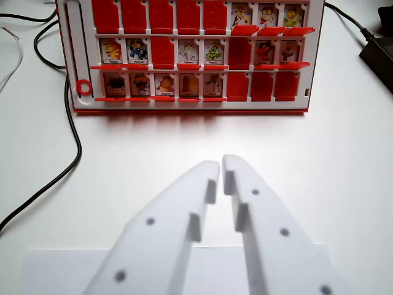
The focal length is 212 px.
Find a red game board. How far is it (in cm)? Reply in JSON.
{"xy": [190, 55], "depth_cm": 26.5}
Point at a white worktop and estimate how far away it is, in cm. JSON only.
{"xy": [319, 141], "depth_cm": 27.3}
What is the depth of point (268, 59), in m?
0.27
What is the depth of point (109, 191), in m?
0.24
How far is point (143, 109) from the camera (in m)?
0.28
